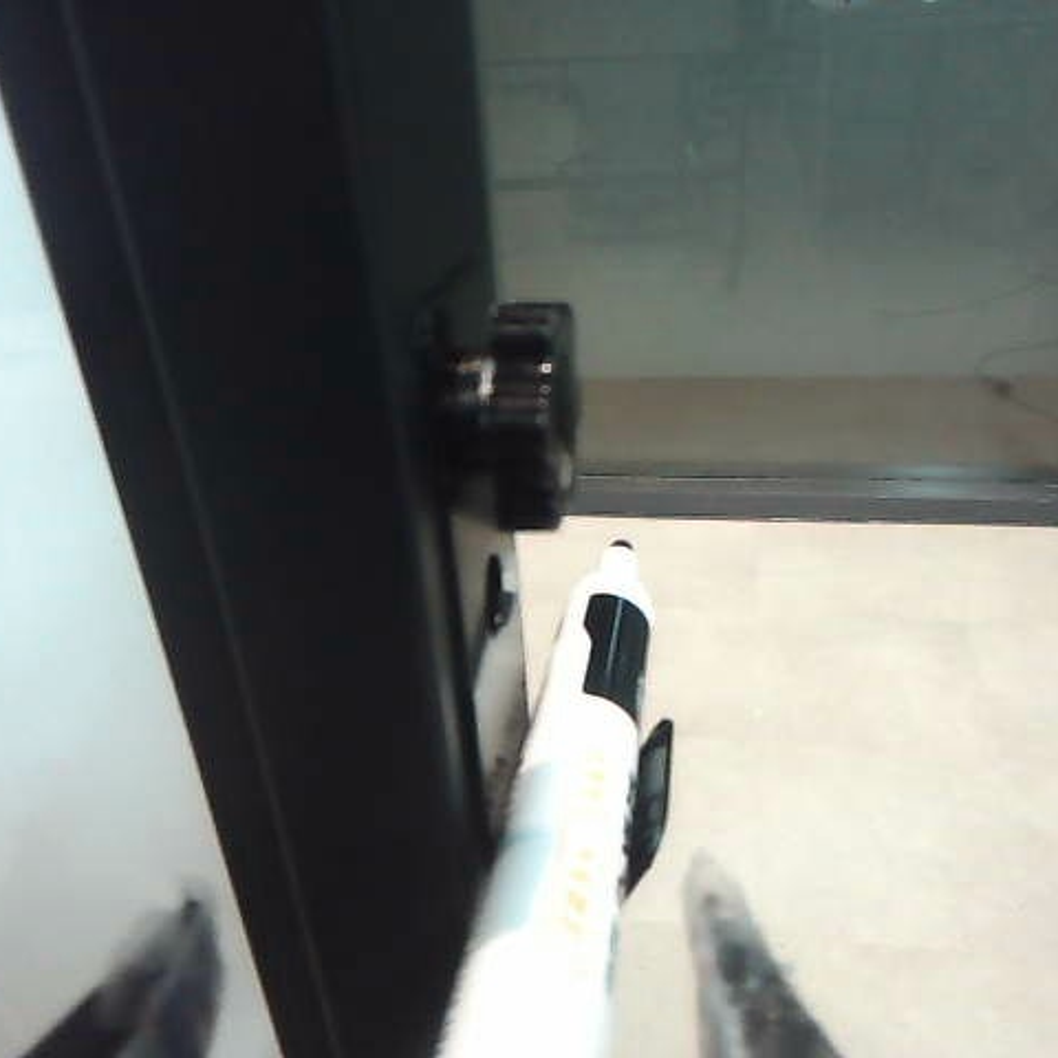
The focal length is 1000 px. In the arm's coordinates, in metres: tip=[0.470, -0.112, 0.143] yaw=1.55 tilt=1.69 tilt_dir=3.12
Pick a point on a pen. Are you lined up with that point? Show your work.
Pen: pixel (565, 825)
Spot straight below the gripper: (452, 915)
Offset right in the image ≈ 0.011 m
Offset up in the image ≈ 0.011 m
Image right, in the arm's axes = (cos(yaw), sin(yaw)) = (cos(1.55), sin(1.55)) = (0.021, 1.000)
Image up, in the arm's axes = (-sin(yaw), cos(yaw)) = (-1.000, 0.021)
Move = offset right × image right + offset up × image up = 0.011 × (0.021, 1.000) + 0.011 × (-1.000, 0.021) = (-0.011, 0.011) m
New position = tip + move = (0.470, -0.112) + (-0.011, 0.011) = (0.459, -0.101) m
Length of the move = √((-0.011)² + 0.011²) = 0.016 m
Lined up (within 0.02 m)? 0.016 < 0.02, so yes
